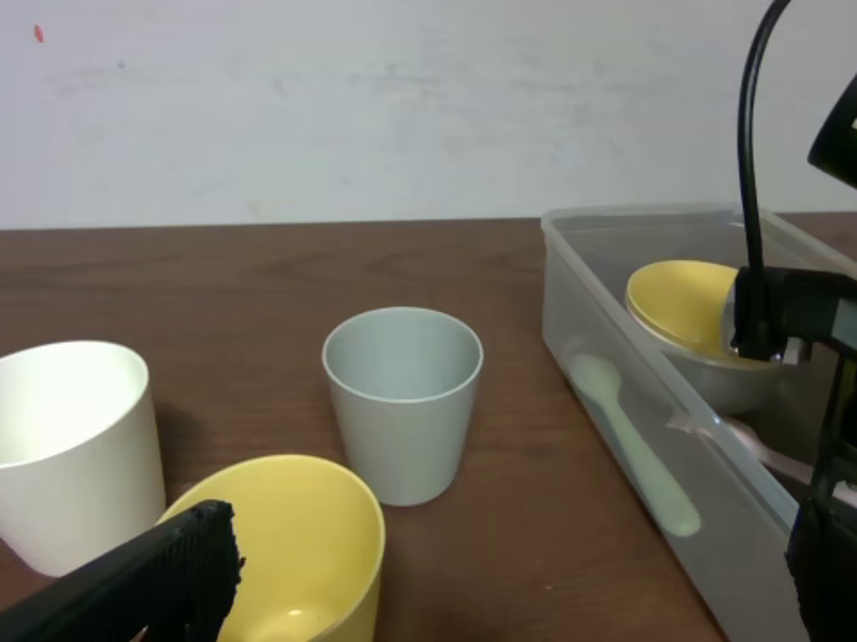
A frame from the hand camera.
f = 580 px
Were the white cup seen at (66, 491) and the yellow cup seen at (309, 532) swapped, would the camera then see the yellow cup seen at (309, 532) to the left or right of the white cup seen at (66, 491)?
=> left
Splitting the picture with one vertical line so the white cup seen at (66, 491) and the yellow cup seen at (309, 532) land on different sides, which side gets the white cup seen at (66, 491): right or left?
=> left
